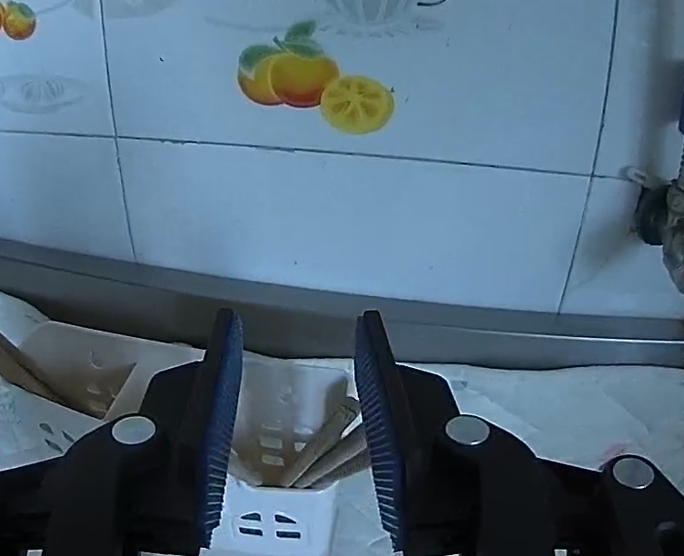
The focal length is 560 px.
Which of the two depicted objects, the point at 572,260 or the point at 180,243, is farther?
the point at 180,243

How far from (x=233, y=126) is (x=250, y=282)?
0.407ft

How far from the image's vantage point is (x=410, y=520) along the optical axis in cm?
7.6

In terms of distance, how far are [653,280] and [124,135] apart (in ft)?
1.315

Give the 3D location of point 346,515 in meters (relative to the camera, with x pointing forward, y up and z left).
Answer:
(0.378, -0.172, -0.006)

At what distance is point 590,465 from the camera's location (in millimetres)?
406

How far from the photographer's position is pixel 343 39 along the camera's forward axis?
1.021ft

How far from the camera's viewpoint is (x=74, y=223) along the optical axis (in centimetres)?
42.8

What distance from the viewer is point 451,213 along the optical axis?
0.365 metres

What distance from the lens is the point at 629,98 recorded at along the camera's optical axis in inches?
11.80

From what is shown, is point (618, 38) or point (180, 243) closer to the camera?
point (618, 38)

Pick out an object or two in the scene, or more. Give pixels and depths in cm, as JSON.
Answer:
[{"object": "holder", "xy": [281, 514], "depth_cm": 29.6}]

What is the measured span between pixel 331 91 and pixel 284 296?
6.19 inches

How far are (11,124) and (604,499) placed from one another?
1.520 feet

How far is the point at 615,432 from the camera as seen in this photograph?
0.400m

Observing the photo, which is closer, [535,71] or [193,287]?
[535,71]

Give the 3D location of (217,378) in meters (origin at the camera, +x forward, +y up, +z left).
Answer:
(0.097, -0.018, 0.022)

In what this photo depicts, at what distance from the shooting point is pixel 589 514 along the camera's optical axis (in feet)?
0.244
